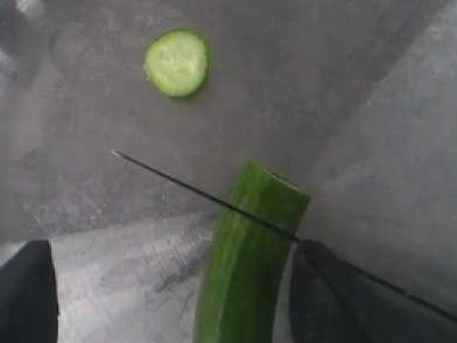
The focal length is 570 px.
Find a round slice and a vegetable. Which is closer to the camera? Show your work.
Round slice: at (175, 64), depth ≈ 20.8 cm
Vegetable: at (234, 313), depth ≈ 17.1 cm
Compare the depths: 17.1 < 20.8
Closer to the camera: vegetable
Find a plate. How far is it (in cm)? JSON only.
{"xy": [367, 14], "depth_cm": 21.9}
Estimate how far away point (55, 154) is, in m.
0.20
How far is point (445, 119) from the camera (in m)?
0.21
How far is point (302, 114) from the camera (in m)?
0.21
